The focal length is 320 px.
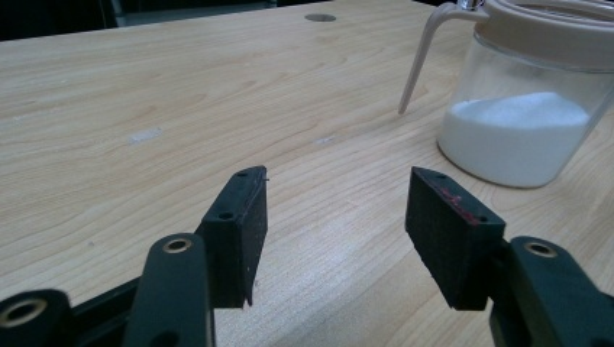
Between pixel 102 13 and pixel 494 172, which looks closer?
pixel 494 172

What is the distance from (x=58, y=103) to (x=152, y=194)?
148 mm

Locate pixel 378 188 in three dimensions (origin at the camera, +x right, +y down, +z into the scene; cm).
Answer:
(4.3, 0.9, 18.8)

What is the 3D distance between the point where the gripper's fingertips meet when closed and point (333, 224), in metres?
0.055

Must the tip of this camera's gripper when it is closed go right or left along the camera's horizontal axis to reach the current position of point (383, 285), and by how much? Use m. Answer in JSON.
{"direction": "right", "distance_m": 0.024}

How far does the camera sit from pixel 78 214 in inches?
6.38

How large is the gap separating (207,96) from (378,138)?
0.485 feet

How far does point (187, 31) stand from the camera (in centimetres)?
40.2

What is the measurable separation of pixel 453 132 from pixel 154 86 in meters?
0.249

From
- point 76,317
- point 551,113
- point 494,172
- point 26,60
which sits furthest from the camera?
point 26,60

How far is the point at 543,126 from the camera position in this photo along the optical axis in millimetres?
167

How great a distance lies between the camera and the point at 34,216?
16.0 centimetres

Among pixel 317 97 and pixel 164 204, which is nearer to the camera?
pixel 164 204

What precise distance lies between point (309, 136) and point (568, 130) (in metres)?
0.151

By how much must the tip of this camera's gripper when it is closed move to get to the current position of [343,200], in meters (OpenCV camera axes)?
(0.011, 0.008, 0.066)

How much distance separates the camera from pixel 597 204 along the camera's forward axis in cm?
18.4

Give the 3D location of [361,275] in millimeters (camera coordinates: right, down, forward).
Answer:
(24, 46, 142)

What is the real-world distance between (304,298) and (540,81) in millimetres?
155

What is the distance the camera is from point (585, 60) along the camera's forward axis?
14.1cm

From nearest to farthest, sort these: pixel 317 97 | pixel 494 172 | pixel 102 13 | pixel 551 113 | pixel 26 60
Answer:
1. pixel 551 113
2. pixel 494 172
3. pixel 317 97
4. pixel 26 60
5. pixel 102 13

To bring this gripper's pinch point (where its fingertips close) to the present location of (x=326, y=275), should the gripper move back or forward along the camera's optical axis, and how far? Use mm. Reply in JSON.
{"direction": "forward", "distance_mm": 28}

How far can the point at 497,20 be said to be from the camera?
6.13 inches

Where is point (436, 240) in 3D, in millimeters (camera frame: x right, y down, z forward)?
(35, 18, 84)

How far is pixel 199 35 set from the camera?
0.391 metres

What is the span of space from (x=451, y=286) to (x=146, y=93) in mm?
275

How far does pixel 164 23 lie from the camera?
423 mm
